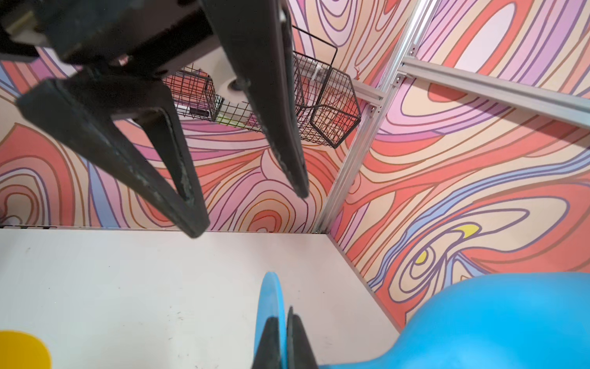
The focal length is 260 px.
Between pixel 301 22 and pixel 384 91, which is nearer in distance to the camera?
pixel 301 22

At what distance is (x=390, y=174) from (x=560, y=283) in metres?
0.55

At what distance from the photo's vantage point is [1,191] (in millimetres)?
427

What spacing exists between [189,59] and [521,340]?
0.580ft

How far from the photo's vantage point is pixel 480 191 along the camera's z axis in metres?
0.50

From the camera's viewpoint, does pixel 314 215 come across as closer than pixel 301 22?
No

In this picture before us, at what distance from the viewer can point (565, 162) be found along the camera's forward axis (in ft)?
1.37

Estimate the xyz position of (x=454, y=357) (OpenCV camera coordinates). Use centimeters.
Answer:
(6.1, 6.2, 10.6)

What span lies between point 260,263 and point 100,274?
285 millimetres

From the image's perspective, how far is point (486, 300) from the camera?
12.3 cm

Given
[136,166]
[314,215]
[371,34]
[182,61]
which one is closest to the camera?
[136,166]

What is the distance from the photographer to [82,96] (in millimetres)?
85

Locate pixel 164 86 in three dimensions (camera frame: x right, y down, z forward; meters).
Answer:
(-0.071, -0.049, 0.136)

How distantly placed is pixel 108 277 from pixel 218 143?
0.30 metres

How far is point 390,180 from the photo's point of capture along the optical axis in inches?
25.86

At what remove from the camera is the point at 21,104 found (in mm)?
76

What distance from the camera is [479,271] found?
0.49 metres

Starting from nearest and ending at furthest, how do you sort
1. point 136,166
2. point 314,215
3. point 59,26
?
point 59,26 < point 136,166 < point 314,215

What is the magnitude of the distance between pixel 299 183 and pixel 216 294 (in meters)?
0.41

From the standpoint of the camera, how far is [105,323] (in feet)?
1.13

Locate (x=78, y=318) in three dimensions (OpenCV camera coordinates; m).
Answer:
(-0.290, 0.168, 0.335)

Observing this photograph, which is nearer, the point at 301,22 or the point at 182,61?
the point at 182,61

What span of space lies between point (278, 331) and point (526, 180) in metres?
0.53
